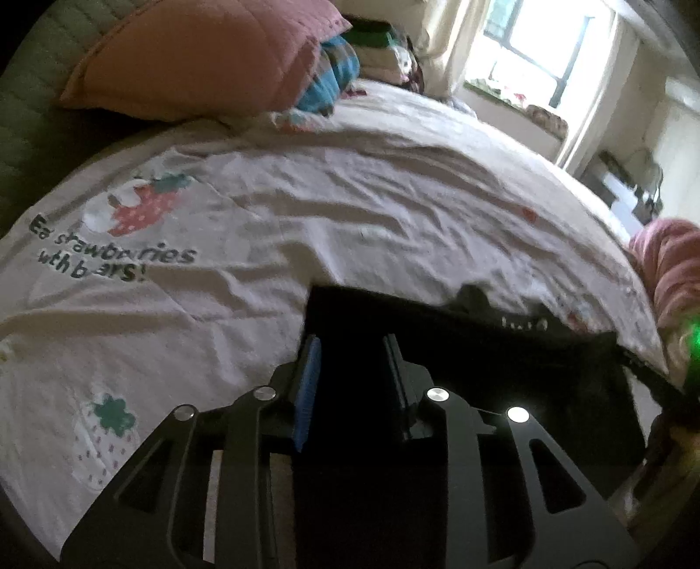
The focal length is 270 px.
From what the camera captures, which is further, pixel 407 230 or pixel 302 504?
pixel 407 230

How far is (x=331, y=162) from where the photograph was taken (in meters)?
0.349

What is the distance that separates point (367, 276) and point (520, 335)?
15.2 centimetres

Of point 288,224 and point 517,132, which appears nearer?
point 288,224

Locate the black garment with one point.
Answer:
[503, 377]

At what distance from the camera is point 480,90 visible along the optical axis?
6.099ft

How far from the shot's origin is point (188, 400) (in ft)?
0.435

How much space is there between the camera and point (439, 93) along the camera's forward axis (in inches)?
70.22

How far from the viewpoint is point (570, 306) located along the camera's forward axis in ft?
0.971

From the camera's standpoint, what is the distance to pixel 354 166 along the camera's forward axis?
0.357 m

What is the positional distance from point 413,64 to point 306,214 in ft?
5.983

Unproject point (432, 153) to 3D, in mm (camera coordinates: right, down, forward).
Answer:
(147, -223, 427)

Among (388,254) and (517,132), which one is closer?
(388,254)

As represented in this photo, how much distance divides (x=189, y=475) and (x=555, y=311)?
15.54 inches

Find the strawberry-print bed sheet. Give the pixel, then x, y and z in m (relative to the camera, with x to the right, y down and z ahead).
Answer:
[271,219], at (-0.074, -0.057, 0.247)

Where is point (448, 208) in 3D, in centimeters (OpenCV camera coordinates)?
(13.8, -9.8, 34.9)

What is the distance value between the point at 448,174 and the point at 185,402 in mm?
456

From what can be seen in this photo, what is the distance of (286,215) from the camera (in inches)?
10.06

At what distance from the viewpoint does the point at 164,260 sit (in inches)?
7.39
